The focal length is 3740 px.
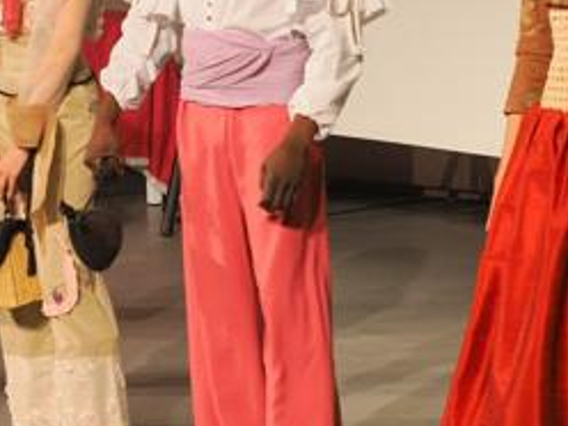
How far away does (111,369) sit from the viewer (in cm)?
711

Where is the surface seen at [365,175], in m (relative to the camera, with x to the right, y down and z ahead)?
(0.29, -0.14, 13.60)

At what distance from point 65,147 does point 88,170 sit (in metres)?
0.07

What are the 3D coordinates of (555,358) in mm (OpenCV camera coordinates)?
(386, 207, 5349)

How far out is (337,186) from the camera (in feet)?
44.2

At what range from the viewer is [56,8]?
6.95 metres

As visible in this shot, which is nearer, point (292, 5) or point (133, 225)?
point (292, 5)

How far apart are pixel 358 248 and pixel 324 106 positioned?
17.2ft

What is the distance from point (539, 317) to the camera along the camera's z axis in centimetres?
535

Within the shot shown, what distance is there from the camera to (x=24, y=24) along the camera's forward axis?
7.03 metres

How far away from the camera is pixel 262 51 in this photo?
628cm

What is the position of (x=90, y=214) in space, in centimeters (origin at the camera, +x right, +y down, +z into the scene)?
(-35, 0, 685)

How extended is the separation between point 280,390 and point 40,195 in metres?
0.86

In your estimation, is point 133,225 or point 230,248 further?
point 133,225

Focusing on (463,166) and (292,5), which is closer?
(292,5)

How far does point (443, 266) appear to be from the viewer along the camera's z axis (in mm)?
10844

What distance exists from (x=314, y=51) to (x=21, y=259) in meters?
1.19

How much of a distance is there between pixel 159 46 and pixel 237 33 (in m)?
0.29

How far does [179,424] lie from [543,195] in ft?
8.97

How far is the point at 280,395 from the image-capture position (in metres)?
6.42

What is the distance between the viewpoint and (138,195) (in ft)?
43.1
